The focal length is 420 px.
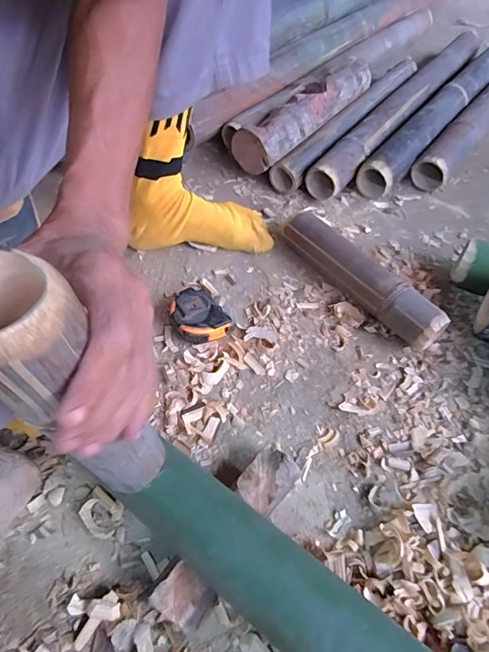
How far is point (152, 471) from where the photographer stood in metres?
0.335

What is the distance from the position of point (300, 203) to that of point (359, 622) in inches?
22.07

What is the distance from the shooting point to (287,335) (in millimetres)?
531

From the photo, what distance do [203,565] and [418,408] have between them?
11.41 inches

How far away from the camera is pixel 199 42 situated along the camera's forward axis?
0.447m

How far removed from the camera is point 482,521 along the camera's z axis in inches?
15.74

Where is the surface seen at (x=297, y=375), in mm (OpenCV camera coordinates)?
(65, 59, 500)

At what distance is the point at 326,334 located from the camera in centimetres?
53.2

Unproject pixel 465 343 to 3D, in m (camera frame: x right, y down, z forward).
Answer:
(0.280, 0.023, 0.522)

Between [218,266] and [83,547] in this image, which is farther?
[218,266]

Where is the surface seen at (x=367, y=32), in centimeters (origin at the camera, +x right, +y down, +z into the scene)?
(26.6, -62.7, 89.9)

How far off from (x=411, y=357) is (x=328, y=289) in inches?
5.54

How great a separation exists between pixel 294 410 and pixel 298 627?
0.736ft

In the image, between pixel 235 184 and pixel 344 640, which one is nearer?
pixel 344 640

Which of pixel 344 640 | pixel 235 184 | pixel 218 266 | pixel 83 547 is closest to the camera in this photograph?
pixel 344 640

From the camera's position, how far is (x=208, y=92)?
49.8 cm

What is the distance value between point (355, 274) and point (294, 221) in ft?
0.390

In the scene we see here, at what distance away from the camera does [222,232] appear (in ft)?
1.904

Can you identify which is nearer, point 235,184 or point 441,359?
point 441,359

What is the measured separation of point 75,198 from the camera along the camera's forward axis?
26.5 cm

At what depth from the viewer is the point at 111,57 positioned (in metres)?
0.292

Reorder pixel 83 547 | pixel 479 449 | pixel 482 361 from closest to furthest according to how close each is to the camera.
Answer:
1. pixel 83 547
2. pixel 479 449
3. pixel 482 361

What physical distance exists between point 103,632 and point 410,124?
0.798 meters
